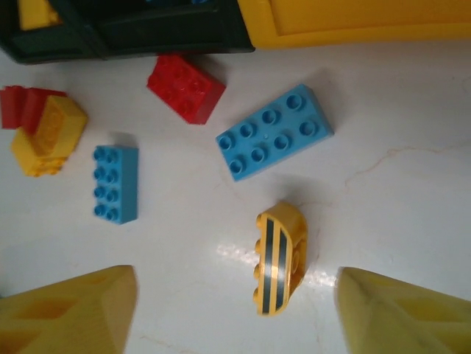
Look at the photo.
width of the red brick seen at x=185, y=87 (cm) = 3.2
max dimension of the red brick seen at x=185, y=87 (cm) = 5.0
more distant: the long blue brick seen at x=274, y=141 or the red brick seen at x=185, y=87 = red brick
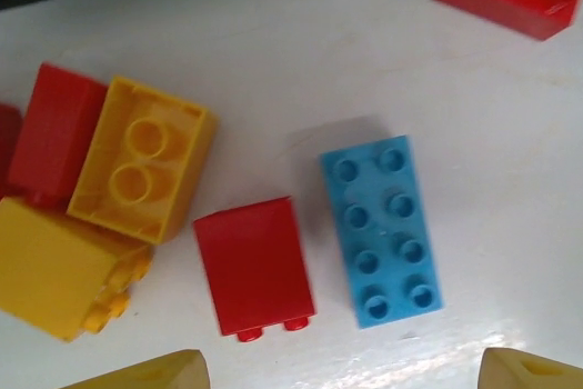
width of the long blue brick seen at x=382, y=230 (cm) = 3.0
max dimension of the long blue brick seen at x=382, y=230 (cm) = 6.2
